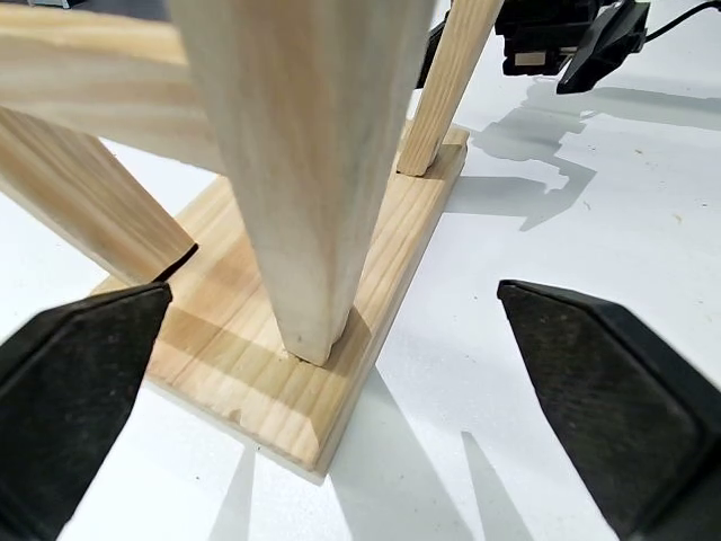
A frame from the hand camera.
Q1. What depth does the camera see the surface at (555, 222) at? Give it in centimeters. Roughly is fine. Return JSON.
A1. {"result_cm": 23}

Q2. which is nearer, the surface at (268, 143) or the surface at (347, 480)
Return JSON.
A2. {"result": "surface at (268, 143)"}

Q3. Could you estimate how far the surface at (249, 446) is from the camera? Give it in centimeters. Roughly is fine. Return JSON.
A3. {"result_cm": 15}

